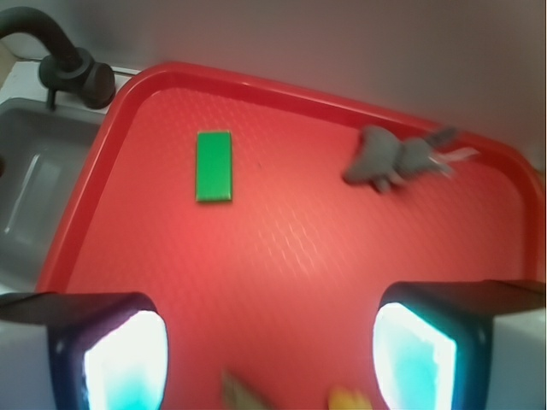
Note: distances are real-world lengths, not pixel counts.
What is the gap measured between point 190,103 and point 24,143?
0.651ft

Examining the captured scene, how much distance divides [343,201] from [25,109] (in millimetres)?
360

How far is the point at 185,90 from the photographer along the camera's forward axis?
0.287m

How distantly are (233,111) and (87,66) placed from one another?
148 mm

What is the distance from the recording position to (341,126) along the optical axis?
0.912 feet

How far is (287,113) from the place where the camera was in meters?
0.282

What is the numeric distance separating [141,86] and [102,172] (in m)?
0.095

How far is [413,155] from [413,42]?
9.0 cm

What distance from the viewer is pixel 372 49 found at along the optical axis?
0.227 metres

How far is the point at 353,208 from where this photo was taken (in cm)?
26.0

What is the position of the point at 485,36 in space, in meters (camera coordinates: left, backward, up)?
(-0.168, -0.188, 0.129)

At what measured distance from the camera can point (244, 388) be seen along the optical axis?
0.223 metres

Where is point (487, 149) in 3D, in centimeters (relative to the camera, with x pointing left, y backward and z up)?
(-22.4, -26.1, 5.8)

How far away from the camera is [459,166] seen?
27.1 centimetres

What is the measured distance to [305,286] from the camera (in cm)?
24.4

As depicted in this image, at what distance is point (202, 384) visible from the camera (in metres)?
0.224

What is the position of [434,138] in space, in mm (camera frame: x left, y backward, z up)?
(-151, -236, 61)

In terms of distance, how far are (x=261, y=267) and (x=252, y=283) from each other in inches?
0.59
